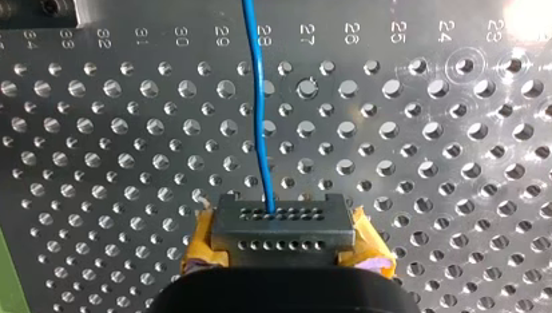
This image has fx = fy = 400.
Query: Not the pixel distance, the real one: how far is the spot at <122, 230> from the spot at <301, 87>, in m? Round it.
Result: Between the spot at <122, 230> and the spot at <301, 87>, the distance is 0.14 metres.
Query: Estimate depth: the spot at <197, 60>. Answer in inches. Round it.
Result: The spot at <197, 60> sits 8 inches from the camera.
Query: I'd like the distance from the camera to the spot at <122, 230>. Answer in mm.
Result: The spot at <122, 230> sits 242 millimetres from the camera.
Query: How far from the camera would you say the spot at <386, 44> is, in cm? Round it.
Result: From the lens, the spot at <386, 44> is about 18 centimetres away.
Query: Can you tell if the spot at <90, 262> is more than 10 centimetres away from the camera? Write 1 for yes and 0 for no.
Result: 1
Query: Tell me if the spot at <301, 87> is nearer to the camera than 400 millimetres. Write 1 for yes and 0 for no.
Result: 1
